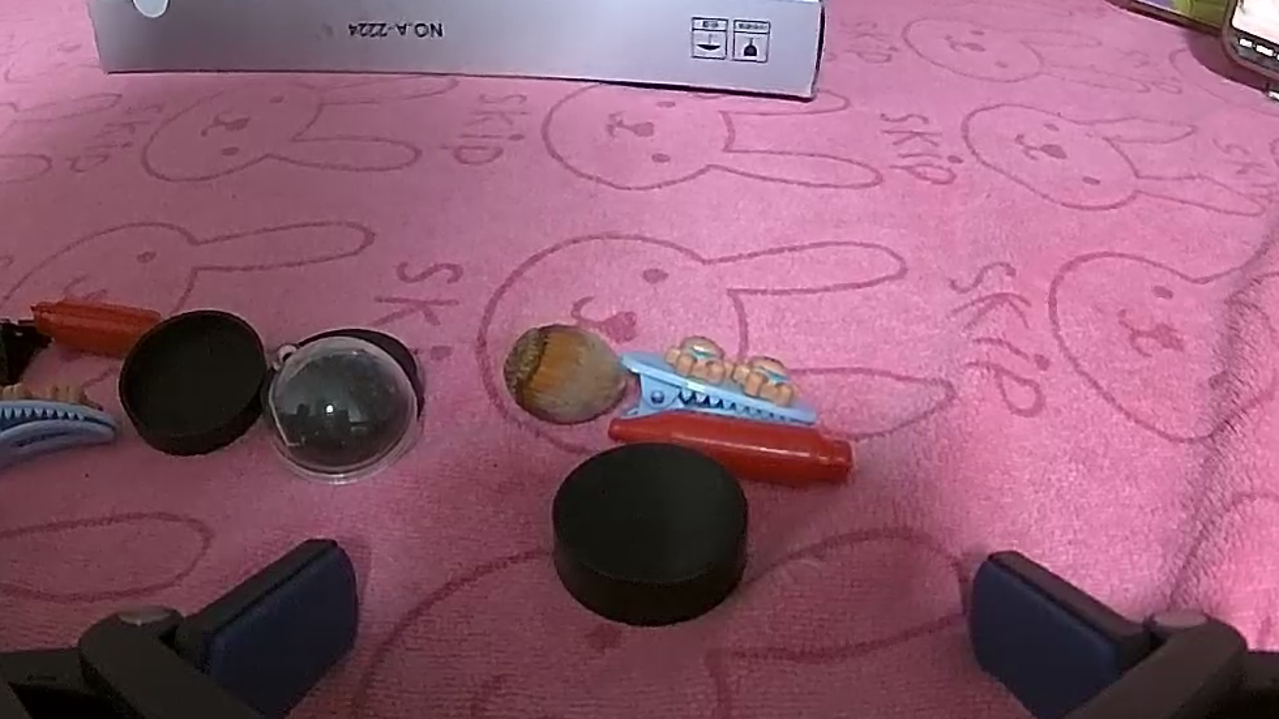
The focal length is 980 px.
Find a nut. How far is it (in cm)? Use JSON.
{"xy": [567, 373], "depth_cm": 18.6}
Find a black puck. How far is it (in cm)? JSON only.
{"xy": [651, 548], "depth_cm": 15.4}
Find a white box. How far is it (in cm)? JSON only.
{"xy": [477, 34], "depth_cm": 32.9}
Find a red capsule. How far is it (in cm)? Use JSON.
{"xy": [736, 452], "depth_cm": 17.7}
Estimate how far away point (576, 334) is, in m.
0.190
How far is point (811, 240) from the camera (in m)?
0.255
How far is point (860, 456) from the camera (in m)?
0.186
